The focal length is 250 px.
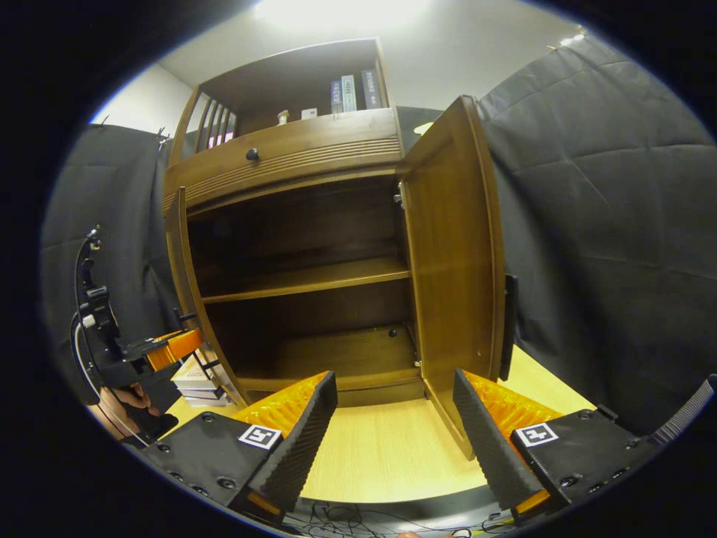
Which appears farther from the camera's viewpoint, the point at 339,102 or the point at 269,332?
the point at 269,332

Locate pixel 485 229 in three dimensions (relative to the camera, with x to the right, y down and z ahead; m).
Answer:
(0.088, -0.033, 0.148)

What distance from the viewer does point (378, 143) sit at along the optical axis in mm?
384

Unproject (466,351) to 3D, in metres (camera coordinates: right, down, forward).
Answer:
(0.109, 0.098, 0.216)

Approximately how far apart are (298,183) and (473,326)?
0.39m

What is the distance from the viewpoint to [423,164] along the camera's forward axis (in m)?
0.25

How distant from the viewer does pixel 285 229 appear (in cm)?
74.2

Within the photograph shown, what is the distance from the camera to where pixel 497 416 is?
0.244 ft

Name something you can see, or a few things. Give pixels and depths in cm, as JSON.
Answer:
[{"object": "shoe cabinet", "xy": [289, 153], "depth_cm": 39.1}, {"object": "desk", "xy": [379, 456], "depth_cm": 34.5}]

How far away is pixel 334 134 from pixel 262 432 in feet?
1.56

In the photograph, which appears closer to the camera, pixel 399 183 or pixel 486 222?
pixel 486 222

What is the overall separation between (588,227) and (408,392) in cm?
80.7

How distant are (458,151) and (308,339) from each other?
788 mm

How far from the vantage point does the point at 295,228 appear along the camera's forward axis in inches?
29.19

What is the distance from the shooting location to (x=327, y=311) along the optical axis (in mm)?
820

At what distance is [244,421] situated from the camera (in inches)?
3.14

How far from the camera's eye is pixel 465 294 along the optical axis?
205mm

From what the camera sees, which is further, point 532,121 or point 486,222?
point 532,121
